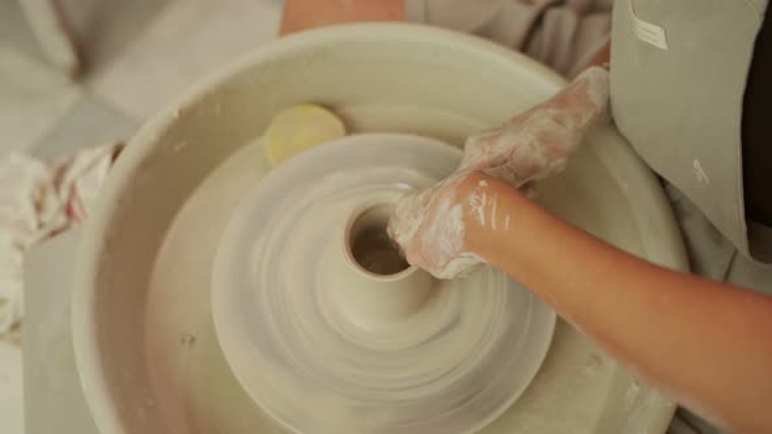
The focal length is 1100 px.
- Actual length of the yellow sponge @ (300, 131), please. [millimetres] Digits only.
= 73
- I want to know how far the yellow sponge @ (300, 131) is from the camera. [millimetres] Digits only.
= 1015
